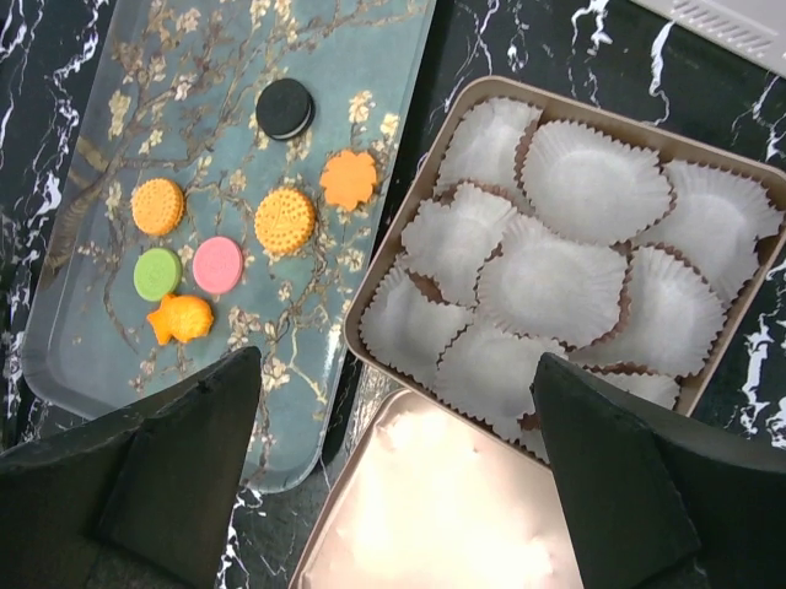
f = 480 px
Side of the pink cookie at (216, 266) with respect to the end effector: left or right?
left
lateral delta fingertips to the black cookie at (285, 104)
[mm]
left: 82 millimetres
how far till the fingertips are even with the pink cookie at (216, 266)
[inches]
7.1 inches
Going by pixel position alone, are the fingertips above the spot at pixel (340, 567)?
yes
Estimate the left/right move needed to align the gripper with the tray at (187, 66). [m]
left: 0.180 metres
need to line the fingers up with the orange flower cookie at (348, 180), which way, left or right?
left
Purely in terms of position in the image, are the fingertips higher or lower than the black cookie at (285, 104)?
lower
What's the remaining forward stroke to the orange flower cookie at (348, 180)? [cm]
20.1 centimetres
